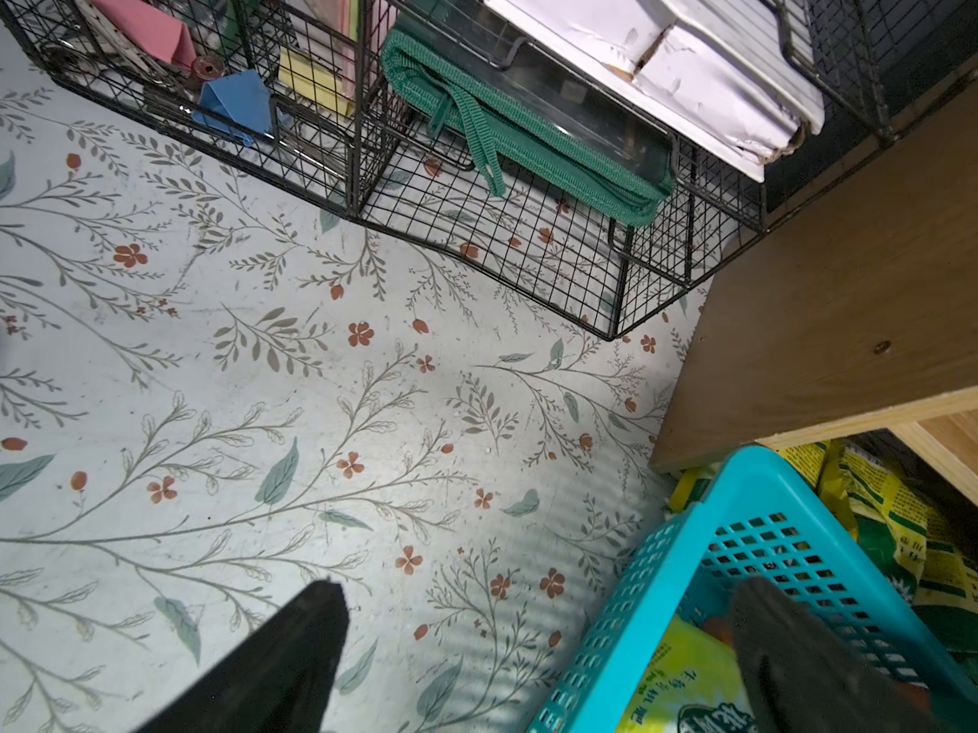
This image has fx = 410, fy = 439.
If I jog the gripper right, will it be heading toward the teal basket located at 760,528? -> Yes.
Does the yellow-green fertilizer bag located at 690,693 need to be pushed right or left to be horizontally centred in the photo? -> Left.
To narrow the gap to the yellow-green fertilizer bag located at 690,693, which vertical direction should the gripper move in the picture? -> Down.
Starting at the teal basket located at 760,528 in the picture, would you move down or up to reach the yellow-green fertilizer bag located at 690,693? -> Down.
